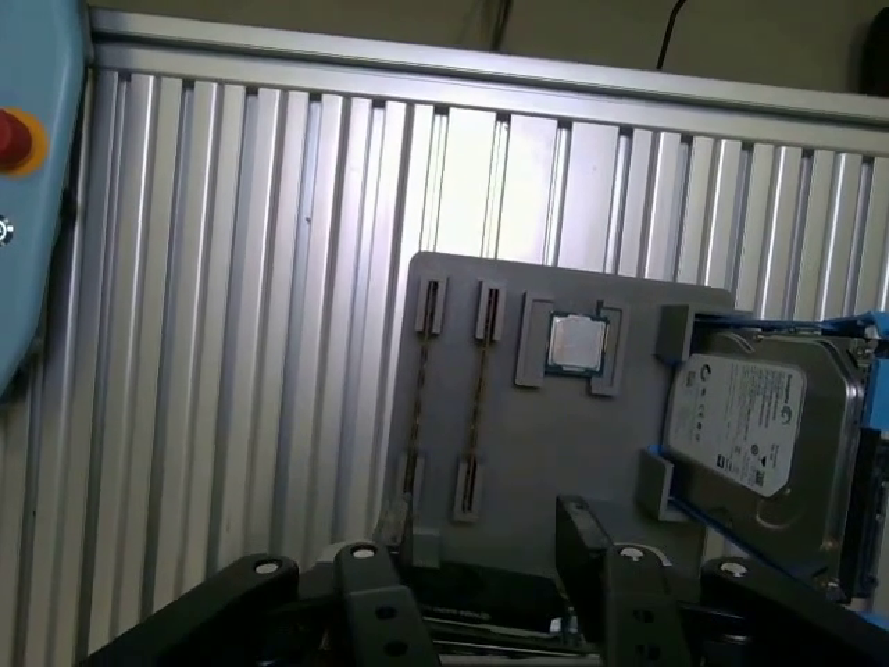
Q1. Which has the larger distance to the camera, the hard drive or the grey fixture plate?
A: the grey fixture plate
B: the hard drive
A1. A

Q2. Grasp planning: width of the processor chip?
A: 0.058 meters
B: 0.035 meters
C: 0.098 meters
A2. B

